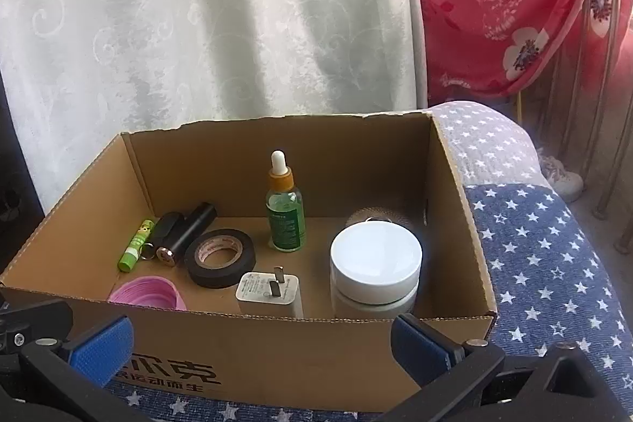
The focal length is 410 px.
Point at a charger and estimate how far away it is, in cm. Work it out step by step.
Position in the image: (261, 293)
Endpoints: (236, 291), (300, 293)
Span in the image = √((300 - 236)² + (293 - 291)²) = 64 px
Physical span ≈ 4.5 cm
Distance = focal length · physical span / span in the image = 410 · 4.5 / 64 = 28.8 cm
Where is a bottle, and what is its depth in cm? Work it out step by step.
Position in the image: (286, 215)
Endpoints: (266, 202), (302, 199)
Span in the image = √((302 - 266)² + (202 - 199)²) = 36 px
Physical span ≈ 3.1 cm
Distance = focal length · physical span / span in the image = 410 · 3.1 / 36 = 35.3 cm
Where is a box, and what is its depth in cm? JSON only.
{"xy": [348, 163], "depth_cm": 36.2}
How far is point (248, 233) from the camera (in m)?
0.403
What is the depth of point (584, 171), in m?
0.993
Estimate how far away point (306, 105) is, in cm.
113.9
